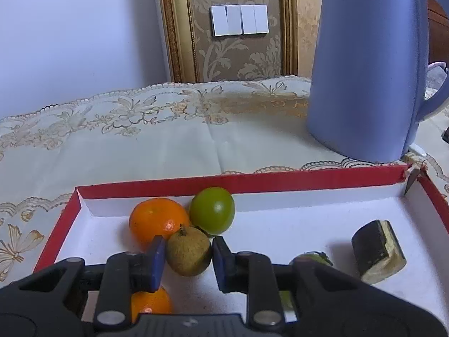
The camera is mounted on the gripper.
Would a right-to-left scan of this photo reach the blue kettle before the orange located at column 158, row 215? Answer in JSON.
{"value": "yes"}

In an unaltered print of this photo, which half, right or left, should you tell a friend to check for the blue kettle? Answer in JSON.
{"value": "right"}

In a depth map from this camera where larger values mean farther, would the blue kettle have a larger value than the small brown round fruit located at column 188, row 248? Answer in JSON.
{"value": "yes"}

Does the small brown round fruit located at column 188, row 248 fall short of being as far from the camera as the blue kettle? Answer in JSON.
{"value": "yes"}

